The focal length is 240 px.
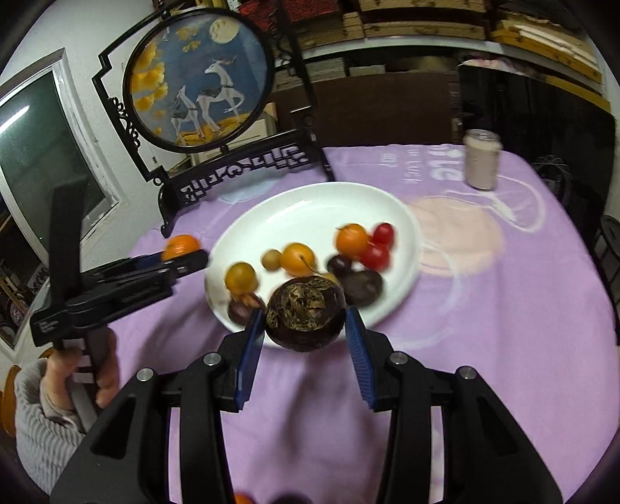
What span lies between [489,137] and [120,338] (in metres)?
0.66

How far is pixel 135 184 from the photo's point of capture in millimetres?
1063

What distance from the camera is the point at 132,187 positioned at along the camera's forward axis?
105.1 cm

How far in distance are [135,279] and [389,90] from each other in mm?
1073

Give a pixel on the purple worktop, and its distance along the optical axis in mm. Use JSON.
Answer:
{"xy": [504, 310], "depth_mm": 169}

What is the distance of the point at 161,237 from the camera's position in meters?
0.47

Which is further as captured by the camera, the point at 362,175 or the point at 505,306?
the point at 362,175

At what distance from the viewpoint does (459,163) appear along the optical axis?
0.37m

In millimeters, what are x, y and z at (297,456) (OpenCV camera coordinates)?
(-7, 162, 139)

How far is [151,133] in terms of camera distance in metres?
0.37

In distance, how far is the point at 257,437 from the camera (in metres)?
0.16

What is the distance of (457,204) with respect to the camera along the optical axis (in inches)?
11.58

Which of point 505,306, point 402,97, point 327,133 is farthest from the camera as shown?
point 327,133

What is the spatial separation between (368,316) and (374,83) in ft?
3.32

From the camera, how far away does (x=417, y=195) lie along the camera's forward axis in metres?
0.33

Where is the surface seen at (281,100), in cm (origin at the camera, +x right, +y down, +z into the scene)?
(-12.3, -74.2, 98.8)

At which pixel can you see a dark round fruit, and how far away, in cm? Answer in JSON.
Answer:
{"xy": [305, 316], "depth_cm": 11.0}

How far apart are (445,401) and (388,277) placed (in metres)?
0.18

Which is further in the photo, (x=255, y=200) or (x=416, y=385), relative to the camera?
(x=255, y=200)
